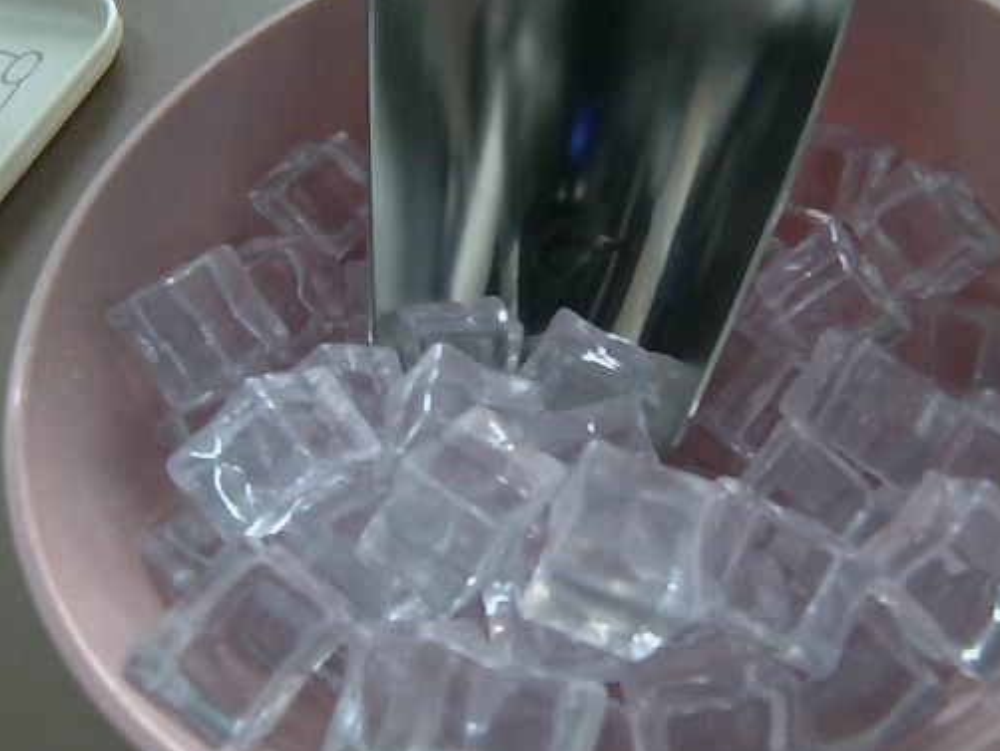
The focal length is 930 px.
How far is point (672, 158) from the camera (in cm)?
19.8
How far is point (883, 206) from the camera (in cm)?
21.8
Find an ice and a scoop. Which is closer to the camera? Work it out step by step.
Ice: pixel (937, 570), depth: about 15.2 cm
Scoop: pixel (606, 30), depth: about 19.4 cm
Compare the depths: 15.2 < 19.4
Closer: ice
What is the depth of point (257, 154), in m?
0.234
